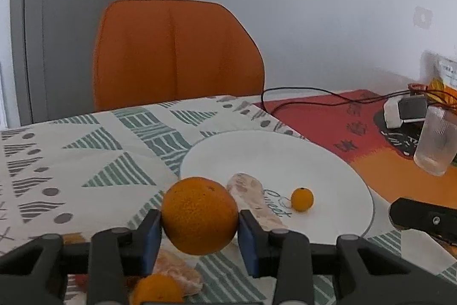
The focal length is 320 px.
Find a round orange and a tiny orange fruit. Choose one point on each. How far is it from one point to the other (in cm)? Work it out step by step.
Round orange: pixel (198, 210), depth ≈ 13.8 cm
Tiny orange fruit: pixel (302, 196), depth ≈ 31.6 cm
Difference in the image plane ≈ 11.0 cm
Depth difference = 31.6 - 13.8 = 17.8 cm
Distance = sqrt(difference in the image plane^2 + depth difference^2) = sqrt(11.0^2 + 17.8^2) = 20.9 cm
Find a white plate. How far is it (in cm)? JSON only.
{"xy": [285, 162], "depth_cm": 38.1}
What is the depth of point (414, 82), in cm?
70.6
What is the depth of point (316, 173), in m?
0.363
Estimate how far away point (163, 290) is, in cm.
19.8
